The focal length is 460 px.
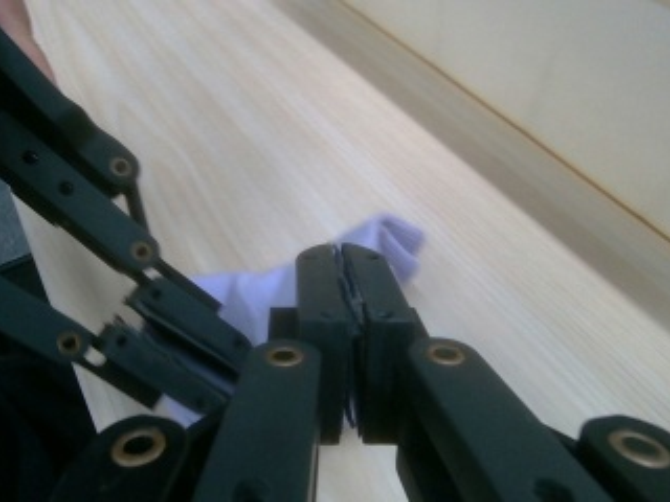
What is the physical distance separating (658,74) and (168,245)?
0.583ft

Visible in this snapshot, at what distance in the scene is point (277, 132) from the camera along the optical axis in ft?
0.703

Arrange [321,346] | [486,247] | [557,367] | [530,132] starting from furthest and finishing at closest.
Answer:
[530,132] > [486,247] > [557,367] > [321,346]

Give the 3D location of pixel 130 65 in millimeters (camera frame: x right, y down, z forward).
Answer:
(-114, -104, 244)

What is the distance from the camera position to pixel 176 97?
0.753ft

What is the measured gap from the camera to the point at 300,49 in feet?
0.804

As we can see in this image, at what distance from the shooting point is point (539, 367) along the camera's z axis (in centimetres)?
15.7

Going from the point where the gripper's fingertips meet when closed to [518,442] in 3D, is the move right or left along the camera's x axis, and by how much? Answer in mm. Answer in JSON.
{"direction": "right", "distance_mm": 22}

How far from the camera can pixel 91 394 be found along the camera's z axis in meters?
0.154

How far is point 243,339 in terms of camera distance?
0.118m

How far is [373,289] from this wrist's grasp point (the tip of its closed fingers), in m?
0.033

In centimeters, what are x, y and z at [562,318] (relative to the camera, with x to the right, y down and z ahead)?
(7.8, 2.4, 16.5)

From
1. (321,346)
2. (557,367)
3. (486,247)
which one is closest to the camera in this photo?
(321,346)

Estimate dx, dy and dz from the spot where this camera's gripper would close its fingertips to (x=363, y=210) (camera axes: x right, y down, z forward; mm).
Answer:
(13, -26, 78)

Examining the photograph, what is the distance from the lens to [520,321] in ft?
0.540

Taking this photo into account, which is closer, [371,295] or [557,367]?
[371,295]

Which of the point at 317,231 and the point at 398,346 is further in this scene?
the point at 317,231

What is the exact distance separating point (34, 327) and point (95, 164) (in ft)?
0.140

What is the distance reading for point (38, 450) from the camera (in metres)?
0.230

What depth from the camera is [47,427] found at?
0.784ft

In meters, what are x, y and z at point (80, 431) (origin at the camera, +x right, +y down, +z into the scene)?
(-0.142, 0.101, 0.240)

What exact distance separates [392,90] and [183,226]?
0.120 metres

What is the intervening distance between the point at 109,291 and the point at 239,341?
0.085m

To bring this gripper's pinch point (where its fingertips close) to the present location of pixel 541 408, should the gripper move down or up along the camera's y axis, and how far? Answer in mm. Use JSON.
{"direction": "down", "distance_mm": 42}

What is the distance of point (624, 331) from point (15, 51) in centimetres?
19.6

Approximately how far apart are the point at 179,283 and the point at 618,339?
0.144 m

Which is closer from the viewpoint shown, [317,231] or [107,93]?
[317,231]
